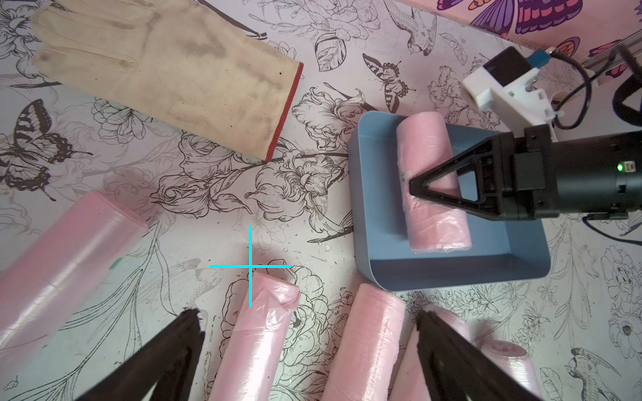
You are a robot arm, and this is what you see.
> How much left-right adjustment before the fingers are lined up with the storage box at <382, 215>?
Right 87 mm
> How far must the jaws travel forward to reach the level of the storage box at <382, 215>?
173 mm
